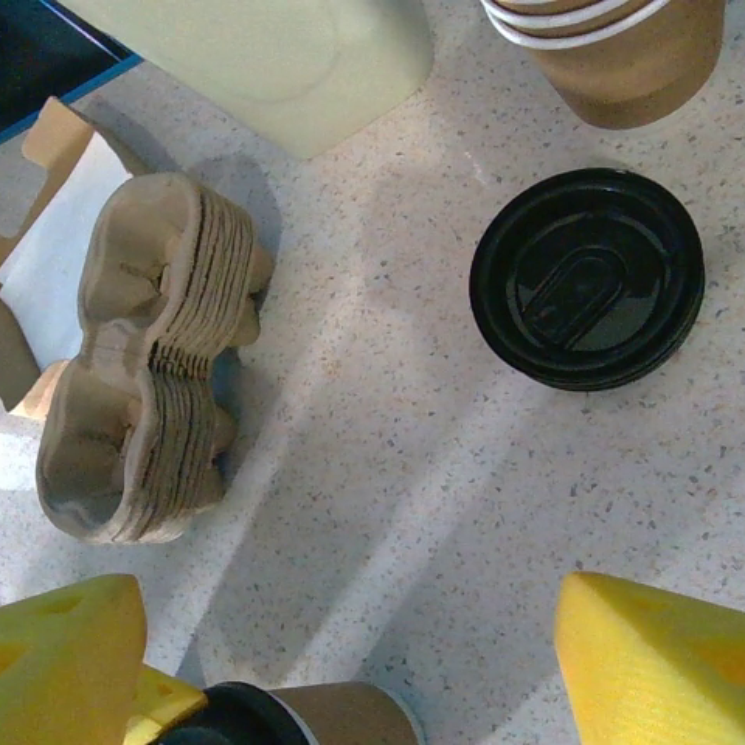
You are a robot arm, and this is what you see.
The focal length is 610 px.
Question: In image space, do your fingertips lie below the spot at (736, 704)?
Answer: No.

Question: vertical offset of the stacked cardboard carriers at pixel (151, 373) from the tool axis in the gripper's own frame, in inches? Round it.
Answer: Go 3 inches down.

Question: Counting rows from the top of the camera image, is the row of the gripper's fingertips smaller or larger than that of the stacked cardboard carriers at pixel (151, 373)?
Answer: The row number is larger for the gripper's fingertips.

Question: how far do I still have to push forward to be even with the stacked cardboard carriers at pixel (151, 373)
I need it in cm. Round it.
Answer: About 23 centimetres, forward only.

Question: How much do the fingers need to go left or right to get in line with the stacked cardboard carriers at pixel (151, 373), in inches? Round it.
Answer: 4 inches left, approximately.

